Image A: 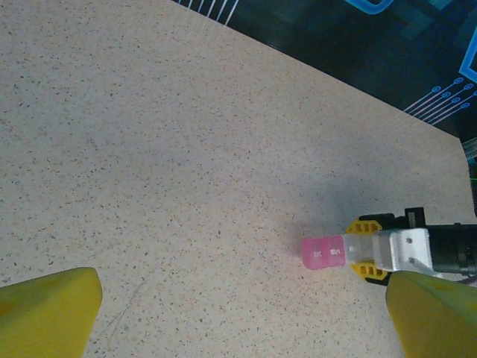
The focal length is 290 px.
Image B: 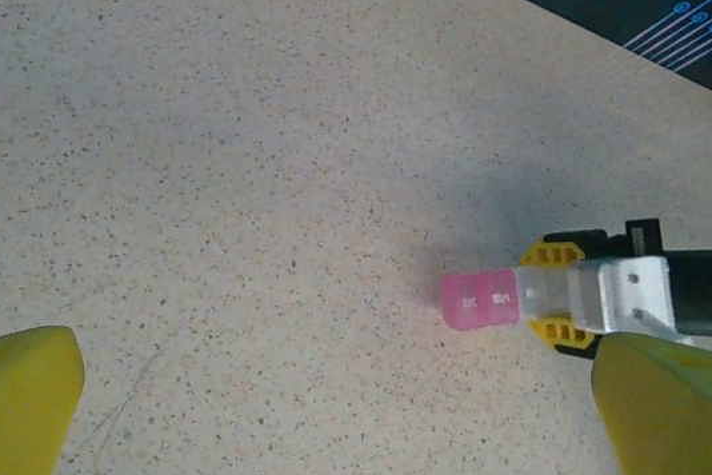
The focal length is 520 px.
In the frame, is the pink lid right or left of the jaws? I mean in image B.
right
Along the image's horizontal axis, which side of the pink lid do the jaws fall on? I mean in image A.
left
